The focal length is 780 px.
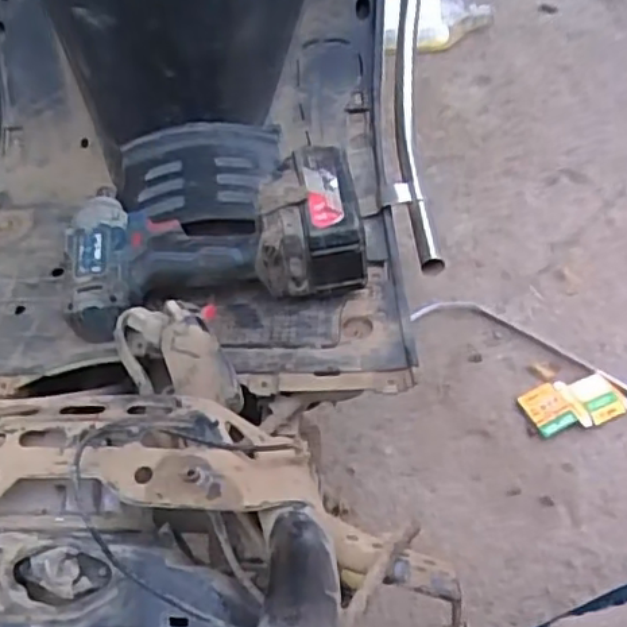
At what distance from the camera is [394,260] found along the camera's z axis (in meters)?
0.67

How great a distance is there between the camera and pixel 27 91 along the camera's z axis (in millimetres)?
776

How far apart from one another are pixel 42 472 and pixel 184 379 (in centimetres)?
12.7

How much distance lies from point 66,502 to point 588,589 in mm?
571

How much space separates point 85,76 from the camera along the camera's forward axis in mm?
687

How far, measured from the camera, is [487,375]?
37.07 inches

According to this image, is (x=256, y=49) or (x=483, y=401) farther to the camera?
(x=483, y=401)

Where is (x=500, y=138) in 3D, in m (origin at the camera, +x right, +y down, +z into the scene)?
(0.269, -0.251, 1.169)

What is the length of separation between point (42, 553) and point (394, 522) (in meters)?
0.47

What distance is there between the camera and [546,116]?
1.20 meters

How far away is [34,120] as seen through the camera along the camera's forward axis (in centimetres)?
78.2

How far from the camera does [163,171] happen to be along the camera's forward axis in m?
0.70

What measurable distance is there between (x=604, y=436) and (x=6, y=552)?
67.9 centimetres

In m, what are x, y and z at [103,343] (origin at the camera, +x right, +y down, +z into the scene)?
(-0.167, 0.024, 0.608)

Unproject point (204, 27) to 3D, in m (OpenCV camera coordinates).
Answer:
(-0.094, -0.241, 0.681)

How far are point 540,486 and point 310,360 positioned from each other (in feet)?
1.31

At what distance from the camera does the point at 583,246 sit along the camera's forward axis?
3.486 ft

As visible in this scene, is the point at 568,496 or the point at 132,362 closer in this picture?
the point at 132,362

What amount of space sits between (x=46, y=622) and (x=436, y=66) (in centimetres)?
105.7

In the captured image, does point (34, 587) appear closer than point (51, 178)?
Yes

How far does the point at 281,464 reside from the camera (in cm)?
49.5

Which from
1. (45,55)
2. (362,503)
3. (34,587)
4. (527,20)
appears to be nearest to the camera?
(34,587)

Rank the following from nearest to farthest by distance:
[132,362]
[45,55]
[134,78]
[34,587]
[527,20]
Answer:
[34,587] < [132,362] < [134,78] < [45,55] < [527,20]
